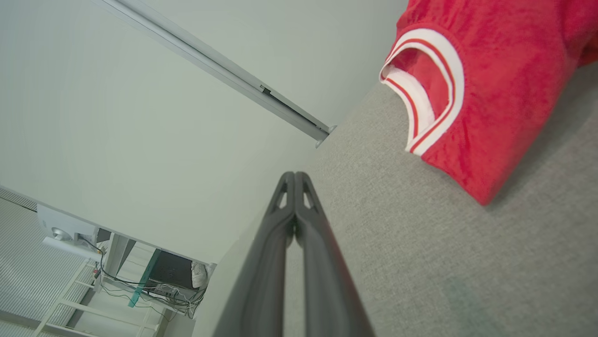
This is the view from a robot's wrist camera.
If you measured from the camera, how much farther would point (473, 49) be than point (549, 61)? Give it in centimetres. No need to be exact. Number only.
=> 4
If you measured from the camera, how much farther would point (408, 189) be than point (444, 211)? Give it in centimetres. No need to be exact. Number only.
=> 4
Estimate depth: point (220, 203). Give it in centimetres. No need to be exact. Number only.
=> 101
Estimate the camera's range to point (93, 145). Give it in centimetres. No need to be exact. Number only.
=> 82
